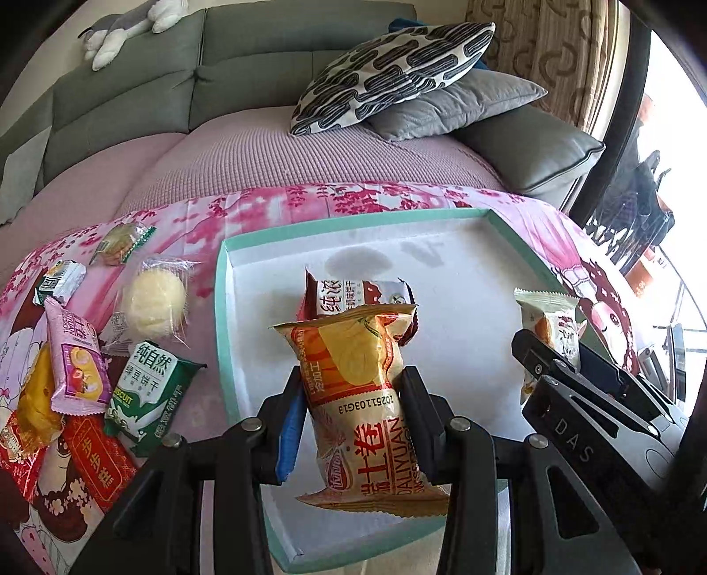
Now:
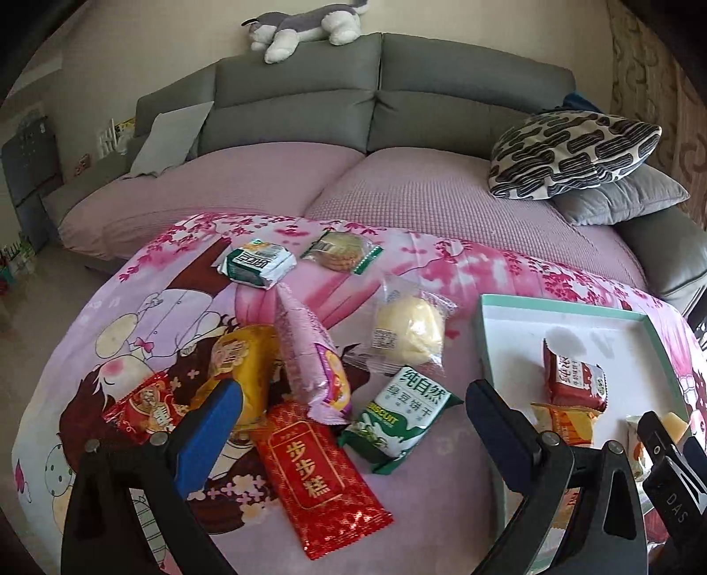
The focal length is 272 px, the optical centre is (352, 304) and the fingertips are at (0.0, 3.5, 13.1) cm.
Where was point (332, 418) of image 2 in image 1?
[88, 409]
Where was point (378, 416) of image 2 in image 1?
[119, 399]
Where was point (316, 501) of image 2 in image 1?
[109, 492]
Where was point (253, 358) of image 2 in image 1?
[41, 373]
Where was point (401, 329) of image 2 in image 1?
[128, 307]
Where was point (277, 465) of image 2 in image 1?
[82, 464]
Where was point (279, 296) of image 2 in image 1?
[46, 311]
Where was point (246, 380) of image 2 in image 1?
[36, 394]
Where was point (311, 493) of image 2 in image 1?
[104, 485]
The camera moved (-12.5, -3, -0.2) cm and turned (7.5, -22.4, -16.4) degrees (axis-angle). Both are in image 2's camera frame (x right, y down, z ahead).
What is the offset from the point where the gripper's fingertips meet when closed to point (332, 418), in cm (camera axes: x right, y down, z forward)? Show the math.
Same point in image 1: (88, 409)
Lens distortion: too large to triangulate
Estimated depth ≈ 15.9 cm
Right of the camera ≈ -1.3 cm
Down from the camera ≈ 7.1 cm
Offset = (right, down, depth) - fingertips = (-1.3, 7.1, 15.9) - (0.0, 3.5, 13.1) = (-1.3, 3.6, 2.8) cm
Between the fingers? no
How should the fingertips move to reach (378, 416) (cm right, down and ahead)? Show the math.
Same point in image 1: (119, 399)
Lens distortion: too large to triangulate
Estimated depth ≈ 16.4 cm
Right of the camera ≈ 1.7 cm
Down from the camera ≈ 7.2 cm
Offset = (right, down, depth) - fingertips = (1.7, 7.2, 16.4) - (0.0, 3.5, 13.1) = (1.7, 3.7, 3.3) cm
Between the fingers? no
